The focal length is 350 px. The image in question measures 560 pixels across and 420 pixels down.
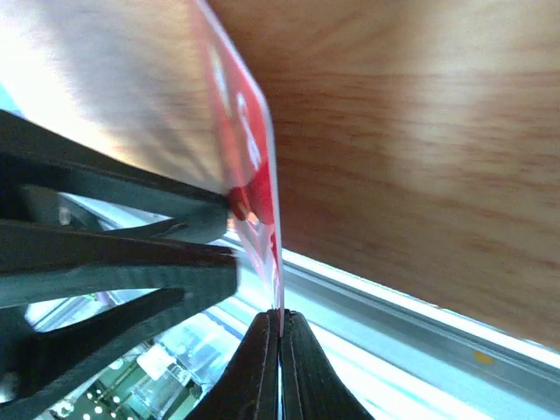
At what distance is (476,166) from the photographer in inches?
2.16

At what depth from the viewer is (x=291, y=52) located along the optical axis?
0.064 metres

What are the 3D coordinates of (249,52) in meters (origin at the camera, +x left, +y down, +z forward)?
(0.006, -0.032, 0.071)

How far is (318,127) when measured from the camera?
0.072m

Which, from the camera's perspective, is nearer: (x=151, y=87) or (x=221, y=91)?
(x=221, y=91)

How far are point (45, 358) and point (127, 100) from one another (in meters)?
0.086

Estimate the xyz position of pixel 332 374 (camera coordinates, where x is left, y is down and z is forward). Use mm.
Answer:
(-10, 30, 61)

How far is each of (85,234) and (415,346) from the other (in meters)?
0.101

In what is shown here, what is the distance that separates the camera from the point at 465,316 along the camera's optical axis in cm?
7.8

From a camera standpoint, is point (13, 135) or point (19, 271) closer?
point (19, 271)

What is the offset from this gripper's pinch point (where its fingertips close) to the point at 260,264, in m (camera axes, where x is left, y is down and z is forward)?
(0.007, -0.013, 0.028)

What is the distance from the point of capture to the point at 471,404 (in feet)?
0.320

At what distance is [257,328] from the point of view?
81 millimetres

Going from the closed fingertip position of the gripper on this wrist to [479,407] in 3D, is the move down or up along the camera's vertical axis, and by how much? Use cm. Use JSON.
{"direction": "down", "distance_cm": 2.3}

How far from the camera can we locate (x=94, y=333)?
0.098m

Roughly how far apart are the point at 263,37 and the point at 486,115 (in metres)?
0.042

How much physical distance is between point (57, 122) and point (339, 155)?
202 mm

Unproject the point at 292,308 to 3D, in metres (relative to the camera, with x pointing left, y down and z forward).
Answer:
(-0.006, 0.042, 0.144)

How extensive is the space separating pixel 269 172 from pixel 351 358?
0.084 metres

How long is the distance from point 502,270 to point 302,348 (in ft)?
0.136

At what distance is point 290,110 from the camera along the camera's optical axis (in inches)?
2.91

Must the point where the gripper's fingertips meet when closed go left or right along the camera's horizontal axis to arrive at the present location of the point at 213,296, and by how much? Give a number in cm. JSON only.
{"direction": "left", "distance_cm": 1.9}

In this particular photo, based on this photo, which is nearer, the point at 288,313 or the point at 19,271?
the point at 19,271

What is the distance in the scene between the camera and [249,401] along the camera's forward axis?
2.14 inches

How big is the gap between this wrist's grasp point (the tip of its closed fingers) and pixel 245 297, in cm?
8.2
